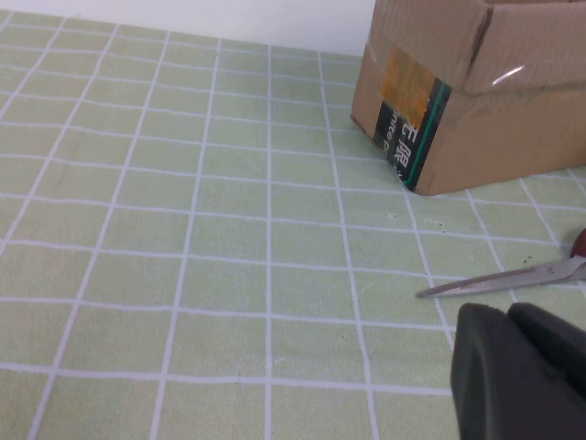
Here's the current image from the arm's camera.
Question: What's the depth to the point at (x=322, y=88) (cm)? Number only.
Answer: 49.3

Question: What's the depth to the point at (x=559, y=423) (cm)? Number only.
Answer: 6.7

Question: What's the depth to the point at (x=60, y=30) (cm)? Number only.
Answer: 51.1

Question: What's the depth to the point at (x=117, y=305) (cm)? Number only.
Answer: 28.3

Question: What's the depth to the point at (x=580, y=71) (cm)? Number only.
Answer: 35.7

